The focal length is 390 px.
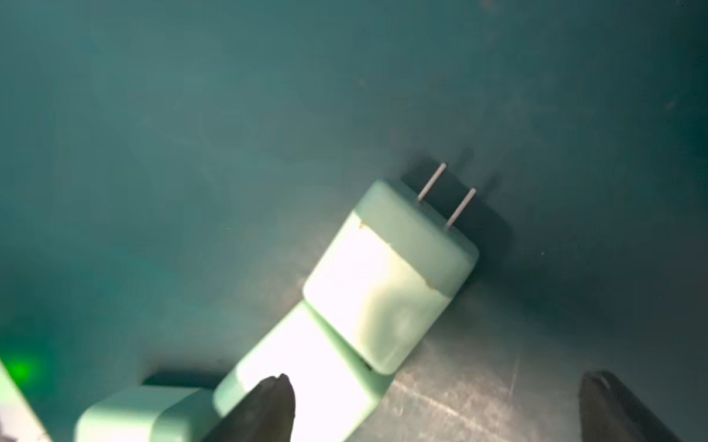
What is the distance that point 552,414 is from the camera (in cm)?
13.1

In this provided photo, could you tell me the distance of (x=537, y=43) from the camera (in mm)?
133

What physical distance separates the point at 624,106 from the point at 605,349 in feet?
0.261

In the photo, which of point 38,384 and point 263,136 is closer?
point 263,136

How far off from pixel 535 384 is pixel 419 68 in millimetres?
116

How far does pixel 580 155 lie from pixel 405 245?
0.070 m

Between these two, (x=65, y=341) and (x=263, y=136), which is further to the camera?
(x=65, y=341)

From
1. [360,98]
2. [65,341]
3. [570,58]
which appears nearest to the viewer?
[570,58]

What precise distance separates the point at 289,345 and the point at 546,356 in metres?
0.089

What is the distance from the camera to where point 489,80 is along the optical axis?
13.9 centimetres

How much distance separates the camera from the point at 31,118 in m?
0.213

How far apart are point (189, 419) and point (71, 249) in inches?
3.87

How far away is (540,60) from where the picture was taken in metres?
0.132

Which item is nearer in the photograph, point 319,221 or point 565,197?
point 565,197

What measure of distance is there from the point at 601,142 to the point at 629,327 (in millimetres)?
60

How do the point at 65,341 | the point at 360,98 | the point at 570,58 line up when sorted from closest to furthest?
the point at 570,58, the point at 360,98, the point at 65,341

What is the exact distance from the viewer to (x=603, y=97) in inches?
4.91

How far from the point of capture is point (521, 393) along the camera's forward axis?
0.134 meters

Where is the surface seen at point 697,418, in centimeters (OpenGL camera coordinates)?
(11.2, -6.0, -11.5)

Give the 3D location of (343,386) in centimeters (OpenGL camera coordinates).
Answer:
(-0.2, -4.9, -13.3)

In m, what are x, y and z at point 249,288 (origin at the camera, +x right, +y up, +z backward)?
(-0.040, -0.025, -0.171)

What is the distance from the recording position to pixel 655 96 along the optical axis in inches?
4.67

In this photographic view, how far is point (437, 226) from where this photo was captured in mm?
128
